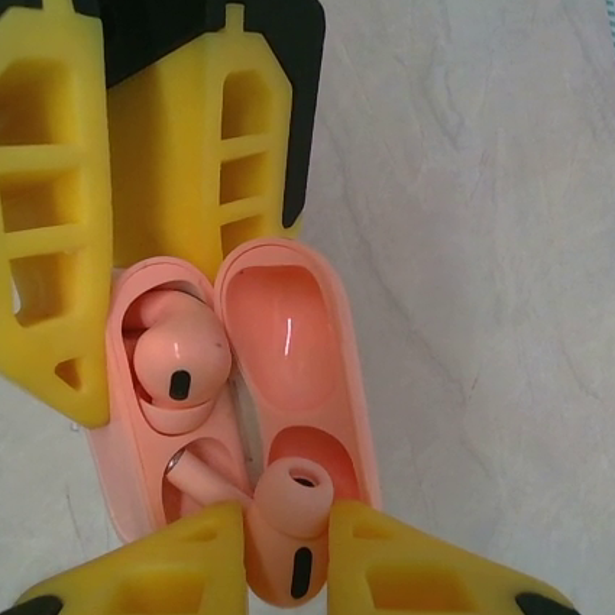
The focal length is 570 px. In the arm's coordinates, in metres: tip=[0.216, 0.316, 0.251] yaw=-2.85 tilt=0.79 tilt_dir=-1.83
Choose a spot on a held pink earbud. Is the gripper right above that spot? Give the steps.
Held pink earbud: pixel (291, 528)
Where the gripper would land: (286, 536)
Gap right in the image ~ -0.004 m
Gap up in the image ~ 0.003 m
Image right, in the arm's axes = (cos(yaw), sin(yaw)) = (cos(-2.85), sin(-2.85)) = (-0.958, -0.287)
Image up, in the arm's axes = (-sin(yaw), cos(yaw)) = (0.287, -0.958)
Move = gap right * image right + gap up * image up = -0.004 * (-0.958, -0.287) + 0.003 * (0.287, -0.958) = (0.005, -0.002) m
New position = tip + move = (0.216, 0.316) + (0.005, -0.002) = (0.221, 0.314) m
Length of the move = sqrt(0.005**2 + (-0.002)**2) = 0.005 m
Lined up (within 0.02 m)? 0.005 < 0.02, so yes
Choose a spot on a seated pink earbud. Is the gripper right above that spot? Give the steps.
Seated pink earbud: pixel (178, 365)
Where the gripper would land: (286, 536)
Gap right in the image ~ -0.020 m
Gap up in the image ~ 0.027 m
Image right, in the arm's axes = (cos(yaw), sin(yaw)) = (cos(-2.85), sin(-2.85)) = (-0.958, -0.287)
Image up, in the arm's axes = (-sin(yaw), cos(yaw)) = (0.287, -0.958)
Move = gap right * image right + gap up * image up = -0.020 * (-0.958, -0.287) + 0.027 * (0.287, -0.958) = (0.027, -0.020) m
New position = tip + move = (0.216, 0.316) + (0.027, -0.020) = (0.243, 0.296) m
Length of the move = sqrt(0.027**2 + (-0.020)**2) = 0.034 m
Lined up (within 0.02 m)? 0.034 >= 0.02, so no
